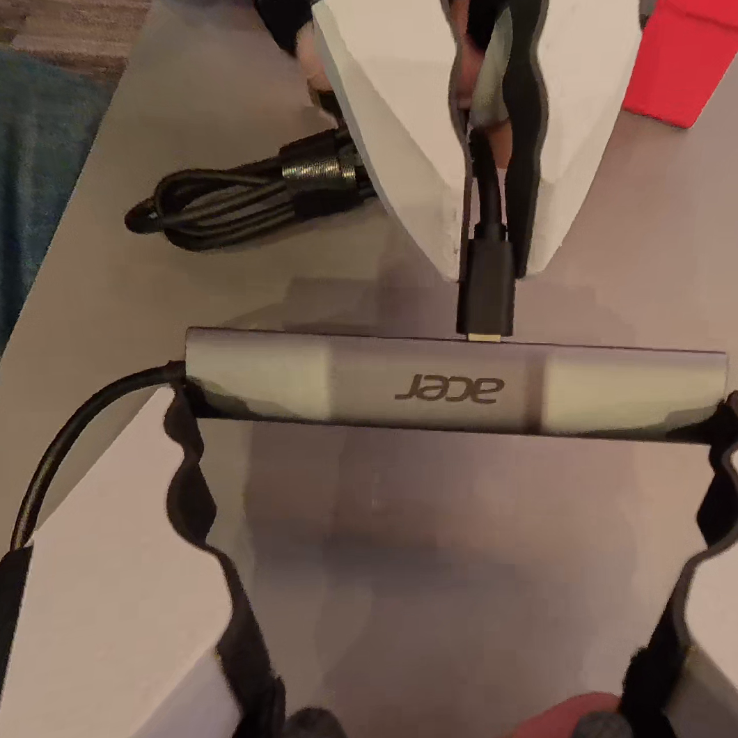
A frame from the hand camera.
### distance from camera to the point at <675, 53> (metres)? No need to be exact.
roughly 0.26 m

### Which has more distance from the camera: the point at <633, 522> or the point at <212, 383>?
the point at <633, 522>

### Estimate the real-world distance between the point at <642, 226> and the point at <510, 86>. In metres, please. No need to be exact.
roughly 0.16 m

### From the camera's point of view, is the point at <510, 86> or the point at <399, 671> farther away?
the point at <399, 671>

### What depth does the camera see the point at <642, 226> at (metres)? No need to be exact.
roughly 0.25 m

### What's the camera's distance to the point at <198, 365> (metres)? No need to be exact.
roughly 0.14 m

